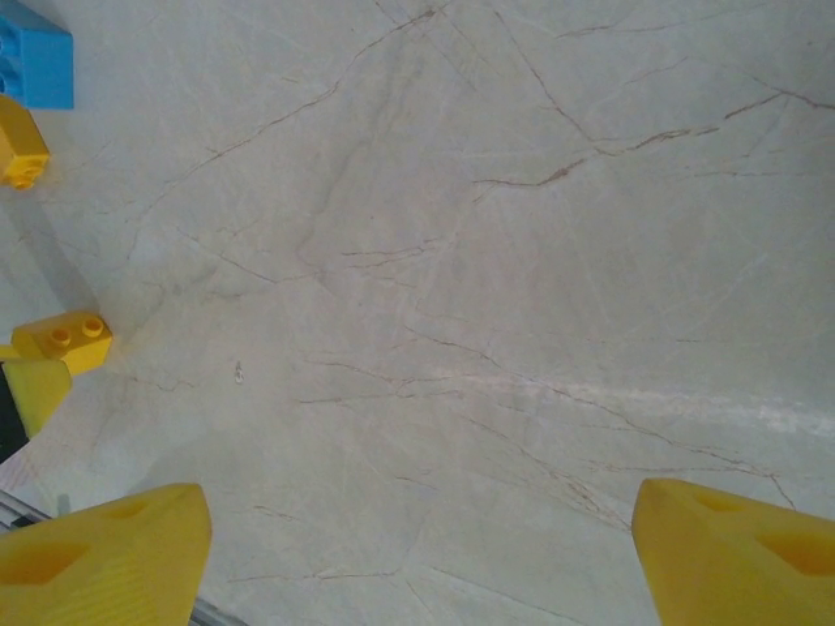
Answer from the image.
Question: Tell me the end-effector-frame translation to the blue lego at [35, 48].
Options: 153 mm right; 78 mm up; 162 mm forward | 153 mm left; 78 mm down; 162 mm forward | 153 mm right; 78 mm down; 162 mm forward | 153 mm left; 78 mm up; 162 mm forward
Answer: 153 mm left; 78 mm up; 162 mm forward

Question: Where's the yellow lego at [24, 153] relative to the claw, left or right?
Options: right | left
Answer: left

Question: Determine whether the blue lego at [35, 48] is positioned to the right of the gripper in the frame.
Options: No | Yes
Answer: No

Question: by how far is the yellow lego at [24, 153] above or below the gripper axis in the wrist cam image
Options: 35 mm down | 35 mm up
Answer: 35 mm up

